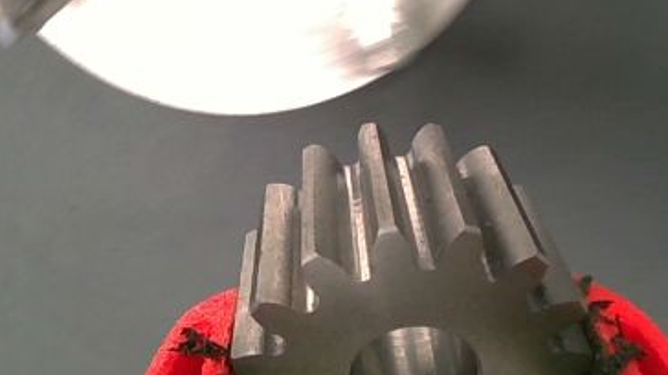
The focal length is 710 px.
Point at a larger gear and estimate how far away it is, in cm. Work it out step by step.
Location: (411, 309)
Opposite edges: (235, 335), (572, 280)
Span in pixels = sqrt((572 - 235)**2 + (335 - 280)**2) = 341 px
Physical span ~ 3.9 cm
Distance from the camera = focal length * physical span / span in pixels = 710 * 3.9 / 341 = 8.1 cm
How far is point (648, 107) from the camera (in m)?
0.195
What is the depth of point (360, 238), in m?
0.080
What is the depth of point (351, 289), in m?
0.075
